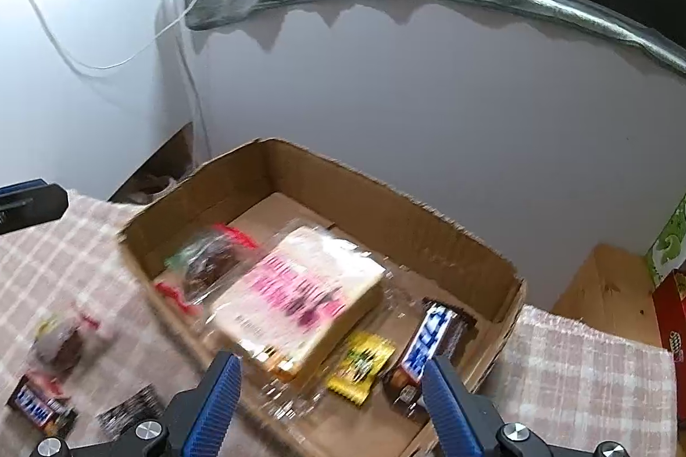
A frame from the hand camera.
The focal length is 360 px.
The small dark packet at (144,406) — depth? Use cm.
roughly 21.7 cm
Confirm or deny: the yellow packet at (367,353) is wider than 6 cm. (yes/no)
no
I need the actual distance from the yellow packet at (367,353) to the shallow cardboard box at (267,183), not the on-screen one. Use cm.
roughly 20.1 cm
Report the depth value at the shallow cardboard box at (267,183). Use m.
roughly 0.344 m
